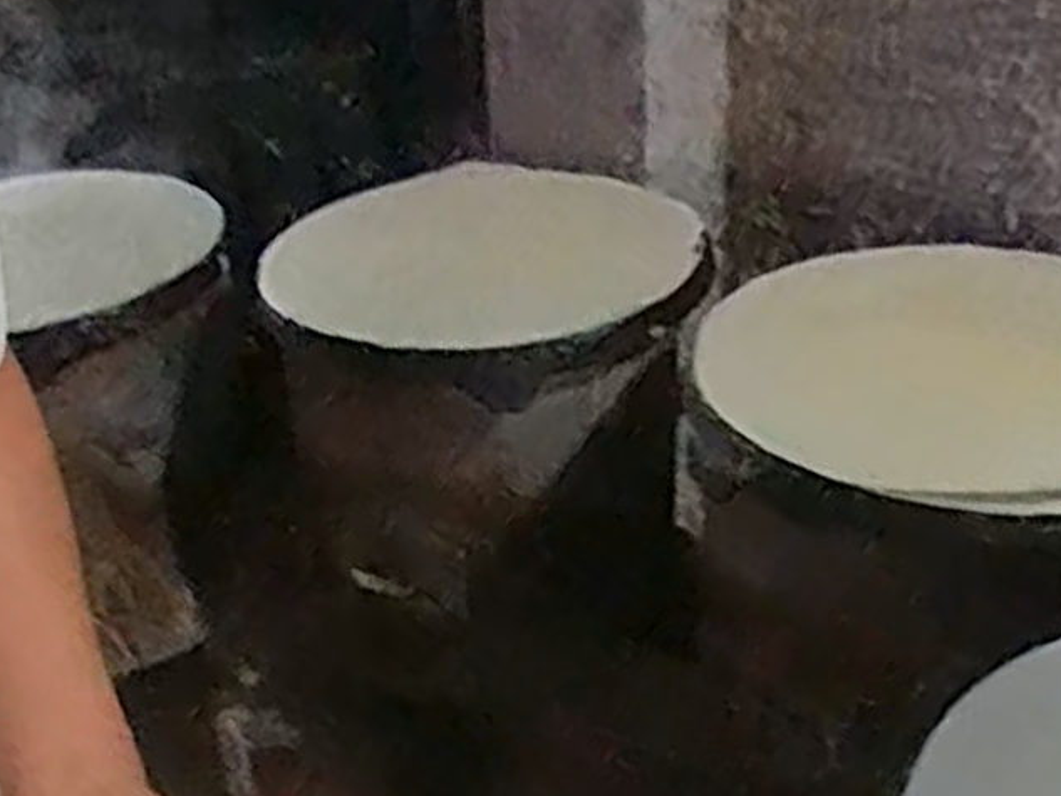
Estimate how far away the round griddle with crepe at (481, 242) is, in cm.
116.3
